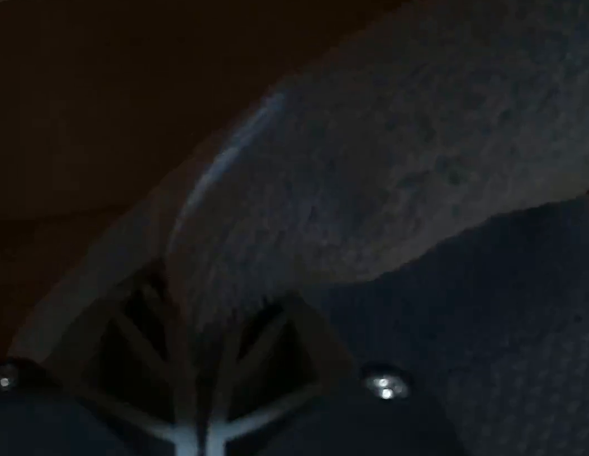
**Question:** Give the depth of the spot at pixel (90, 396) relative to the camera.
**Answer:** 7.9 cm

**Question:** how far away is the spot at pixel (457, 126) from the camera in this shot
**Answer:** 9.2 cm

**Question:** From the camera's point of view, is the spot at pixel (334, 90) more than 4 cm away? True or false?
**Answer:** True

